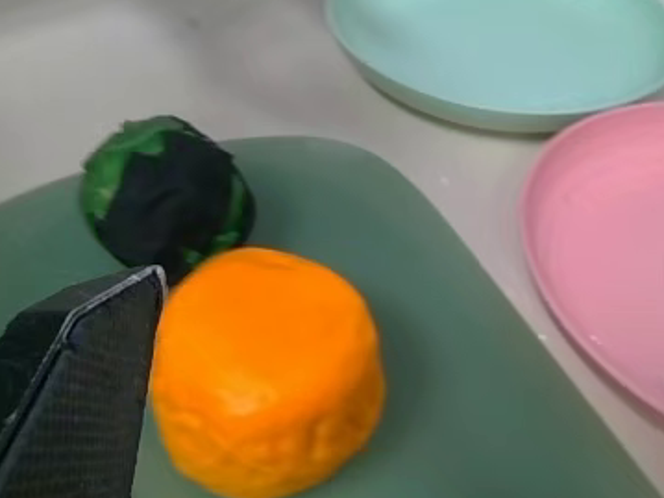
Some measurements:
(1) Point column 498, row 397: less than 56cm from camera? (Y/N)
Solution: Y.
(2) Does the camera see point column 217, row 184 from a shorter distance than point column 339, row 406? (Y/N)
Solution: N.
(3) What's the distance to point column 245, row 382 from the camera position? Report lengths in centimetres.
Solution: 19.4cm.
(4) Tell me the distance from the viewpoint to point column 431, row 267. Report lengths in centimetres.
Solution: 29.2cm.
(5) is point column 196, row 149 nearer to camera compared to point column 463, row 211
(Y/N)
Solution: Y.
(6) How far is point column 245, row 382 to point column 339, row 406? Report lengths in centimetres.
Solution: 2.8cm.
(7) From point column 431, row 267, how far is point column 463, row 211? Report lengths in centimetres.
Solution: 3.8cm.
